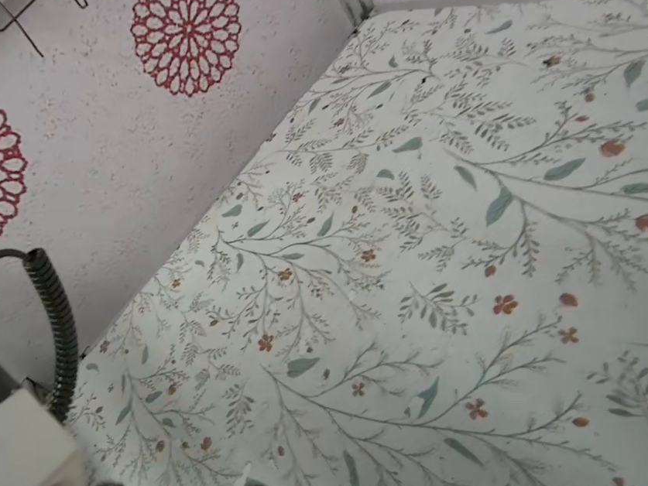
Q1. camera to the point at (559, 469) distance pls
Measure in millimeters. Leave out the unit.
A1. 364

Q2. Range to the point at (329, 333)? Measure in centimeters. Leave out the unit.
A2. 49.2

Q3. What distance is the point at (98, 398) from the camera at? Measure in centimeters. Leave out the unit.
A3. 57.7

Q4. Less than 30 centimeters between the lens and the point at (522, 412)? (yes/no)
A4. No

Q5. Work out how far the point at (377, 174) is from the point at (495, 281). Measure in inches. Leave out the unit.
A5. 7.1

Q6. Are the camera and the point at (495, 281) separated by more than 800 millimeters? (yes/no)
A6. No

